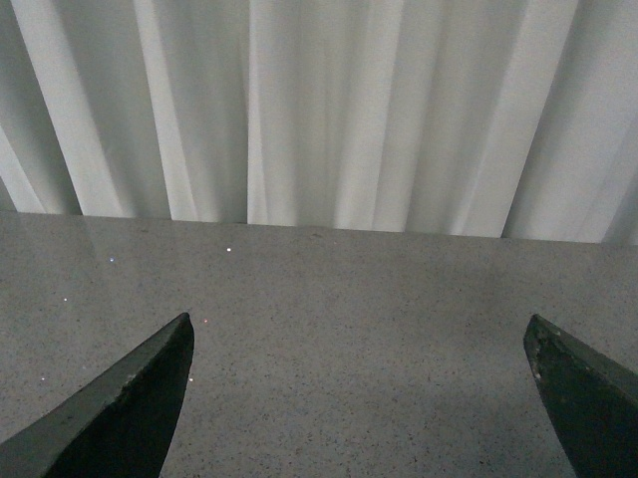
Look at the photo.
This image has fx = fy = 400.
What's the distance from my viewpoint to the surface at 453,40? Maybe 51.0 centimetres.
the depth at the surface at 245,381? 39.9 centimetres, roughly.
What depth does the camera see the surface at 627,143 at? The depth is 56.3 centimetres.
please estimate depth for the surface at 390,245 The camera is 63.3 centimetres from the surface at 390,245.
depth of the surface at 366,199 That's 63.3 centimetres.
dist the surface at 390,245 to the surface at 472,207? Approximately 14.3 centimetres.
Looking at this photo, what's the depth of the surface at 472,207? The depth is 63.0 centimetres.
